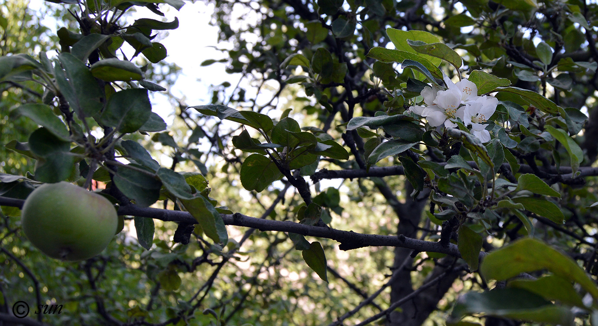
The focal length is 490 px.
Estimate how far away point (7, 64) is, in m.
0.349
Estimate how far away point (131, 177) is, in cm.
38.7
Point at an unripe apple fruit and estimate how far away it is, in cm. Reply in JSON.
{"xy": [68, 221], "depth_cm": 34.1}
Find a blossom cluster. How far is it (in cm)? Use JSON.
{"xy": [457, 107], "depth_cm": 42.4}
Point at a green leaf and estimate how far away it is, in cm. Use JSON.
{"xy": [551, 289], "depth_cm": 29.1}
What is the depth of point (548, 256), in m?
0.288
